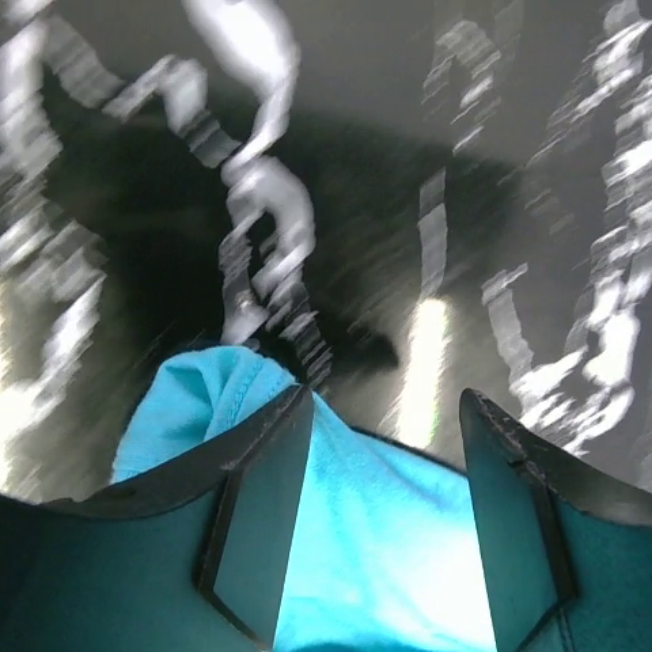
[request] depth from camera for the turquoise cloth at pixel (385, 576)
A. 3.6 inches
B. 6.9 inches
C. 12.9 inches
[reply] B. 6.9 inches
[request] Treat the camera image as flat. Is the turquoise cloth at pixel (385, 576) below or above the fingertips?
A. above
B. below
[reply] B. below
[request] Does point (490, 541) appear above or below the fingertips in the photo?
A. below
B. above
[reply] A. below
